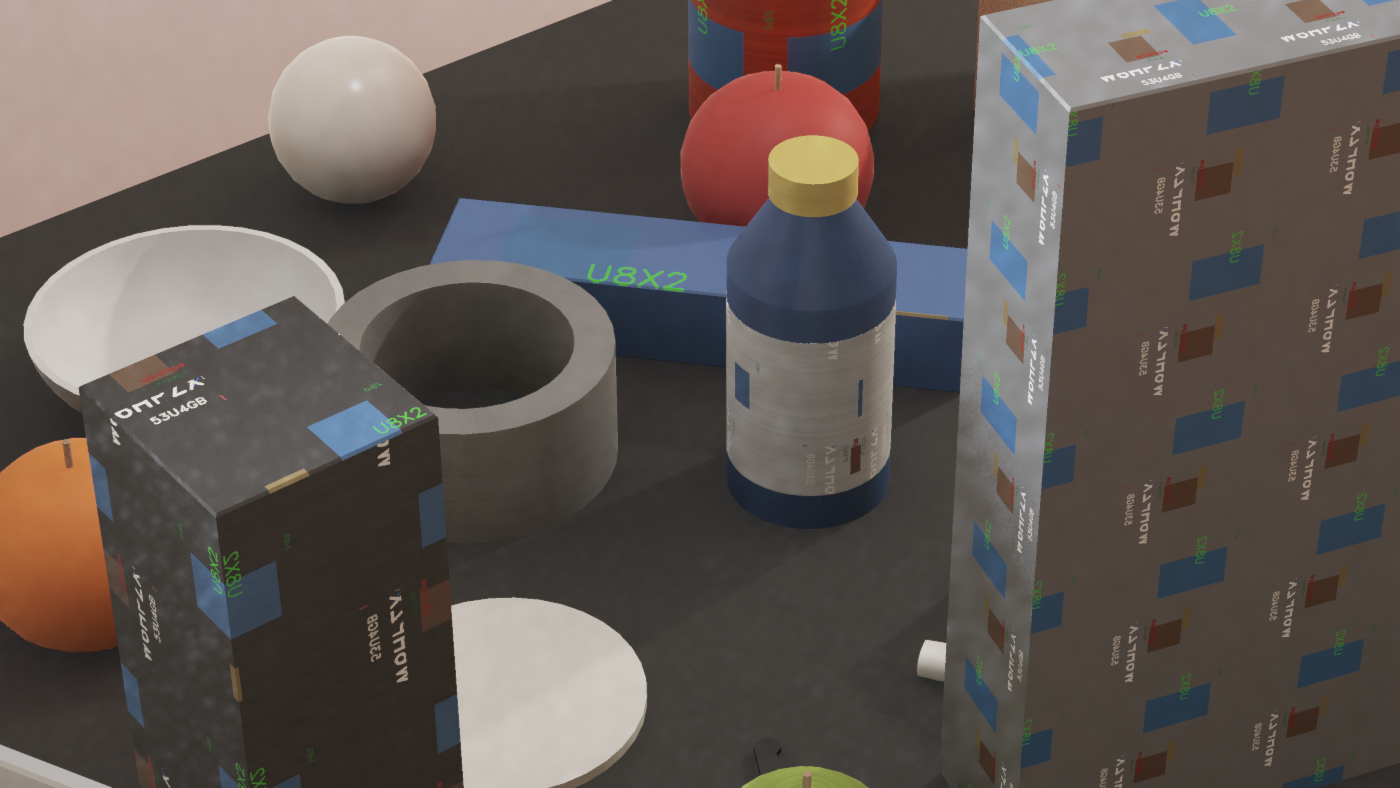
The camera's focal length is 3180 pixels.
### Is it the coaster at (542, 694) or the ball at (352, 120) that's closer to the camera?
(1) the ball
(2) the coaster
2

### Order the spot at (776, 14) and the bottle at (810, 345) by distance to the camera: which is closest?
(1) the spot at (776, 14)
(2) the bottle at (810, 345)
2

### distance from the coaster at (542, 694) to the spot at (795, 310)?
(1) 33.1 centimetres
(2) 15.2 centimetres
2

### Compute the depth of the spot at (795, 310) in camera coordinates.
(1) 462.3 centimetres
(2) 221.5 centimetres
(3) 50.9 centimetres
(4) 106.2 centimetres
4

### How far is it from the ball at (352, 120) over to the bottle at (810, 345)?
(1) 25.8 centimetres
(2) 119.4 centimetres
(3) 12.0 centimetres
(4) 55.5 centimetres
1

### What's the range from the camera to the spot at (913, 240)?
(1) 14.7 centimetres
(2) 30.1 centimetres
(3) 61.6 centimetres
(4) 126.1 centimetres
4

